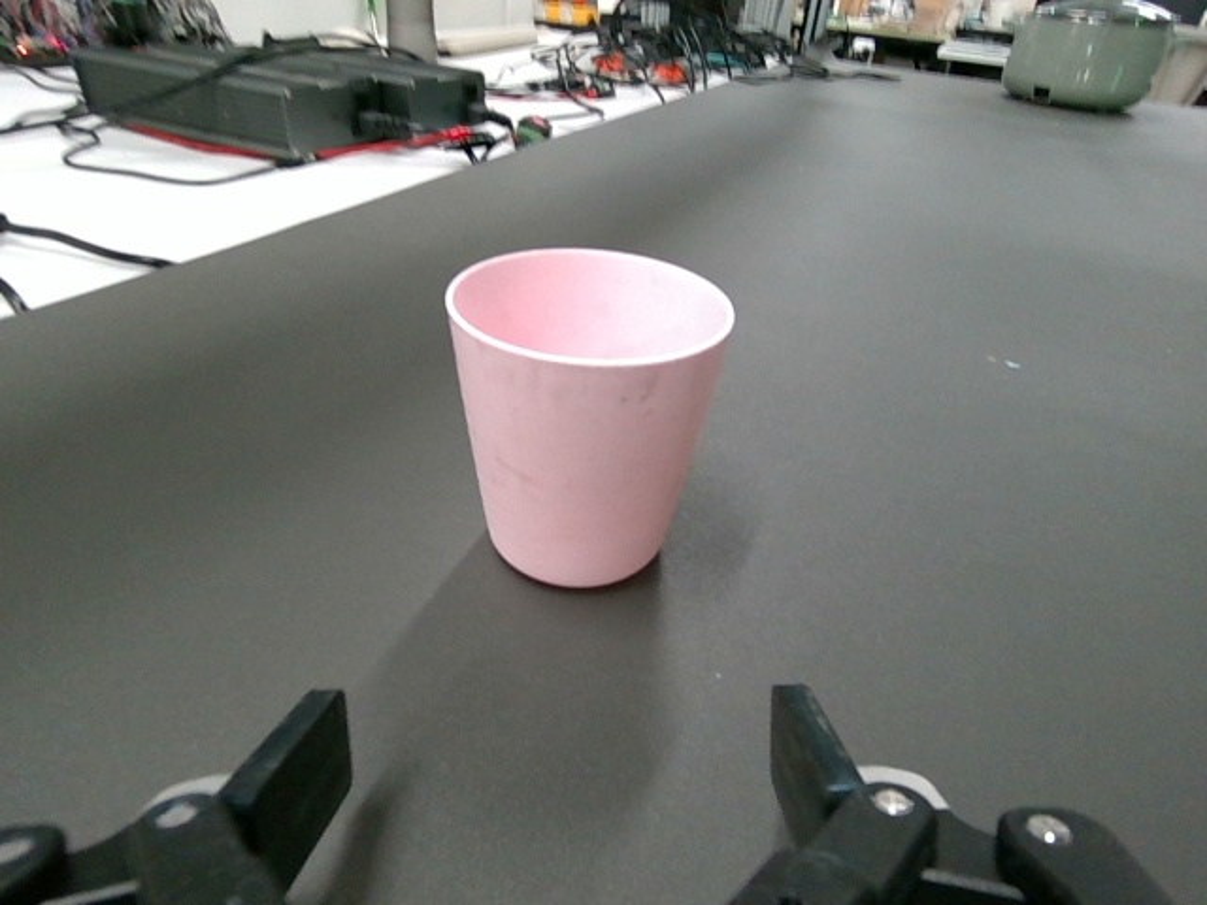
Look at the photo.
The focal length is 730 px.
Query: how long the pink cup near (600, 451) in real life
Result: 9.9 cm.
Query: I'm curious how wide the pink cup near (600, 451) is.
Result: 6.5 cm.
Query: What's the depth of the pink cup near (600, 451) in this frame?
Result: 18.2 cm.
